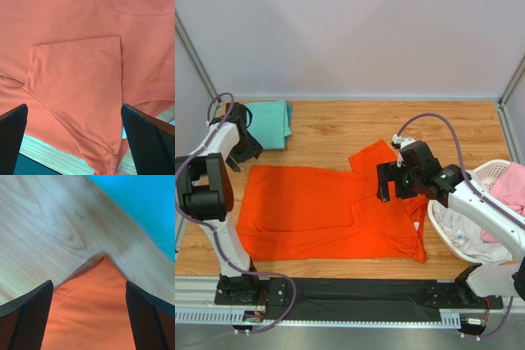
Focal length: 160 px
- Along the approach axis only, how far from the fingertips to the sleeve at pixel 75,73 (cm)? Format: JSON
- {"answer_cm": 11.2}
